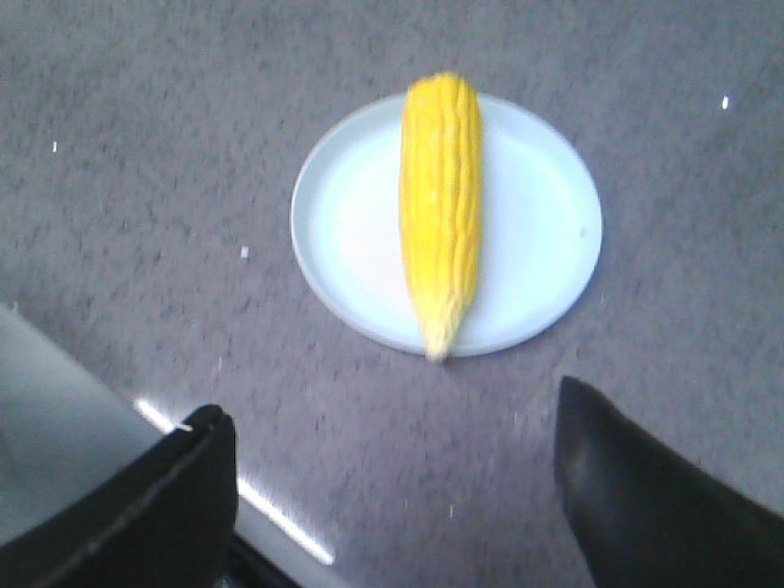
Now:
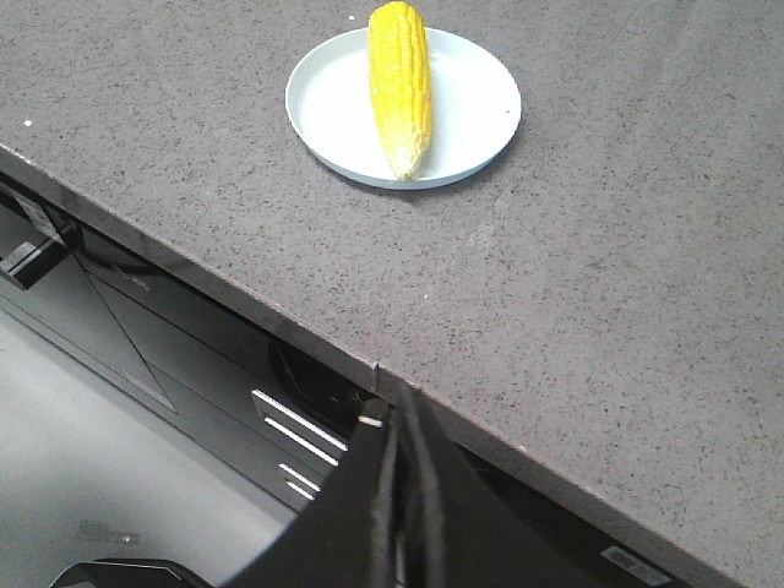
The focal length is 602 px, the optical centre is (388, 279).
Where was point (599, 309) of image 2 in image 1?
hidden
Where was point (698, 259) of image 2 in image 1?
out of view
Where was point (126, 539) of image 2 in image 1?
hidden
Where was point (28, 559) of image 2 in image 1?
hidden
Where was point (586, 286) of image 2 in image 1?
hidden
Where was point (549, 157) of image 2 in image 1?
[630, 295]
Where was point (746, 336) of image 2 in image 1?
out of view
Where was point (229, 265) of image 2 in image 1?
hidden
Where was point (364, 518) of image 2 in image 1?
on the gripper
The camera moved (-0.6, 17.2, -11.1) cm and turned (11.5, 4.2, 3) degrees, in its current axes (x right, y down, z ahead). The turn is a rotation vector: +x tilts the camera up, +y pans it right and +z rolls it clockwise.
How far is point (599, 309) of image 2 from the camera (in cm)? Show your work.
Same point in image 1: hidden, so can't triangulate
Depth: about 39.7 cm
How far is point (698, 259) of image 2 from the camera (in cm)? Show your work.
Same point in image 1: out of view, so can't triangulate
Depth: about 42.3 cm
